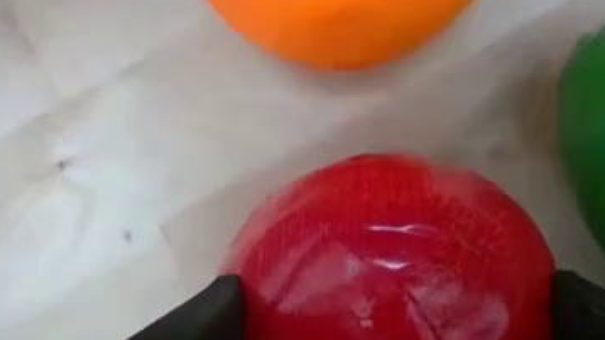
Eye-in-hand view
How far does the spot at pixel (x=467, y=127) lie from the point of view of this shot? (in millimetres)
156 mm
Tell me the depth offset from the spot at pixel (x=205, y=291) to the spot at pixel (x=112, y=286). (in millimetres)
71 mm
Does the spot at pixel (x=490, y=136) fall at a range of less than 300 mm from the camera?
yes
